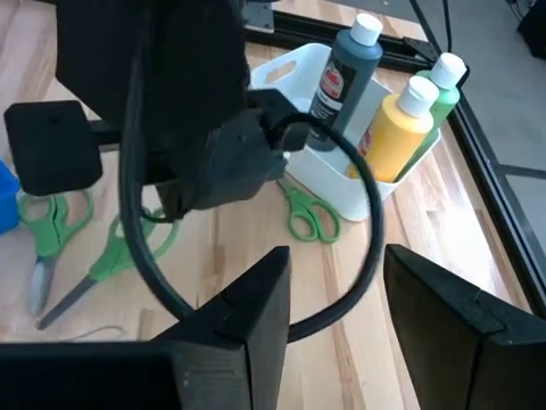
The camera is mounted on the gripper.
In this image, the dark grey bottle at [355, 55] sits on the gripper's right.
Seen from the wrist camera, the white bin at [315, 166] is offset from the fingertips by 0.5 cm left.
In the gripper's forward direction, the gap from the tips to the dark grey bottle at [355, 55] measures 28.9 cm.
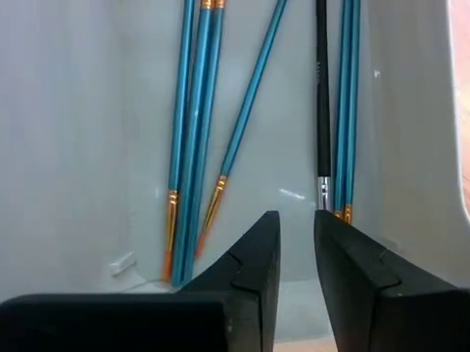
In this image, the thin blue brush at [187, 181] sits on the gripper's left.
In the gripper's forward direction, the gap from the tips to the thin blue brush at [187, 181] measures 4.8 cm.
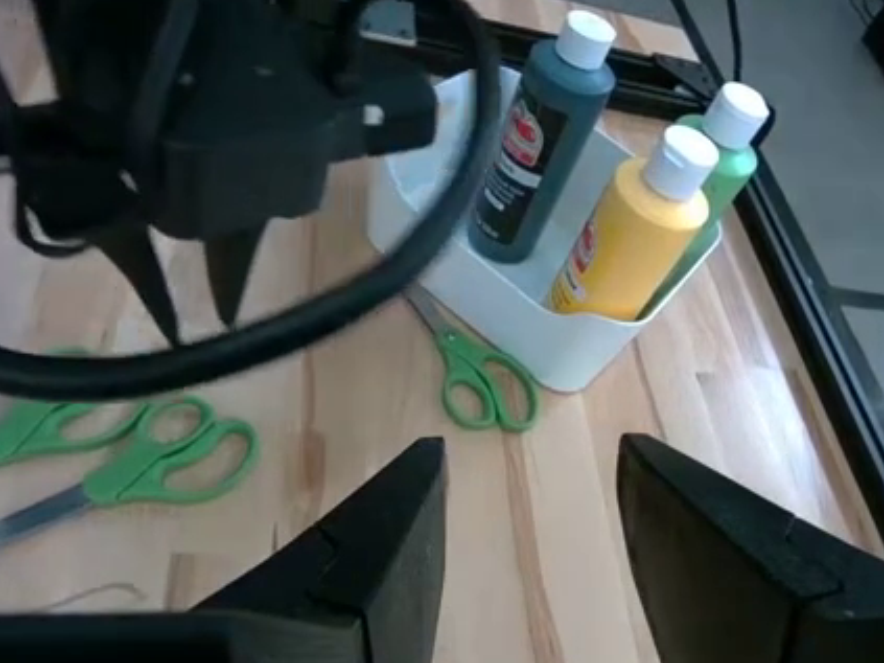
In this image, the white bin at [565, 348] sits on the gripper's right.
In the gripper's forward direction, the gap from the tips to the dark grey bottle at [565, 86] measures 28.9 cm.
